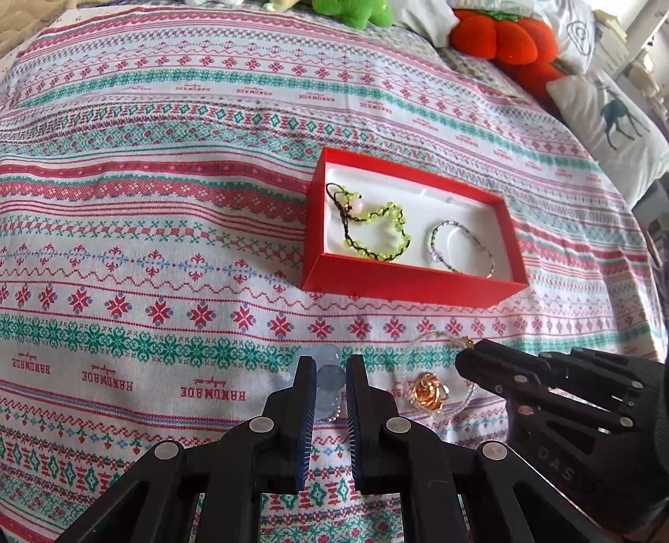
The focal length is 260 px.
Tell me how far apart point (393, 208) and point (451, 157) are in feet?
0.605

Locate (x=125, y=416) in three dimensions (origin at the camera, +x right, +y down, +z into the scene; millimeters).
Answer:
(-130, 85, 144)

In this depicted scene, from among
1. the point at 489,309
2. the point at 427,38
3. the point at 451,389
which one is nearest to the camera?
the point at 451,389

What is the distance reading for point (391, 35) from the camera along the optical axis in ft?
1.528

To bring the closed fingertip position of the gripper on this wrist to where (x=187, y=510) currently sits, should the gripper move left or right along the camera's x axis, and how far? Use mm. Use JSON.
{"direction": "left", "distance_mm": 37}

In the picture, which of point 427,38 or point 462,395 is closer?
point 462,395

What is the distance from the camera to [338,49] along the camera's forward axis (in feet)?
1.065

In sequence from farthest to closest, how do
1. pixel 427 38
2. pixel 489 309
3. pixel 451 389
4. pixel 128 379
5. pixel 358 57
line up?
pixel 427 38 > pixel 358 57 > pixel 489 309 > pixel 451 389 > pixel 128 379

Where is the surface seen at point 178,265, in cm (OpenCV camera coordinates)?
(-10.6, -1.0, 18.8)

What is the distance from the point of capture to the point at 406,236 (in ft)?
0.745

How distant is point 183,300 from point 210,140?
0.144m

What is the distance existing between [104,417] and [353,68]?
1.444ft

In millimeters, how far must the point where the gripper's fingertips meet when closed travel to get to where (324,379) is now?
11

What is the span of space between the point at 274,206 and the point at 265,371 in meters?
0.134

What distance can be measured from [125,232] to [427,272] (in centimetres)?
21.8

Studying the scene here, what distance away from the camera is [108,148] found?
206mm

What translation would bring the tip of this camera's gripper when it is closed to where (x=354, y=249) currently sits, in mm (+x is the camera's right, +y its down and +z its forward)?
(14, -56, 79)

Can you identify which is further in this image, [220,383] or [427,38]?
[427,38]

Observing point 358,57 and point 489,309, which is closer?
point 489,309

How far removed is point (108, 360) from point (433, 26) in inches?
34.45

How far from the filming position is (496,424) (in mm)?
225

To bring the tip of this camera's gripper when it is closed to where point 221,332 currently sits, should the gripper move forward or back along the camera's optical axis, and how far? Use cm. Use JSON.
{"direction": "forward", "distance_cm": 5.4}

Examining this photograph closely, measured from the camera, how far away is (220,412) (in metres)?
0.168

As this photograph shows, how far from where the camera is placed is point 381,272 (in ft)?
0.659

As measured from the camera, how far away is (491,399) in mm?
232

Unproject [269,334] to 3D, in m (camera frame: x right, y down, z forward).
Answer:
(-0.045, 0.037, 0.205)

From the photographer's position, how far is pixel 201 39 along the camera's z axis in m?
0.271
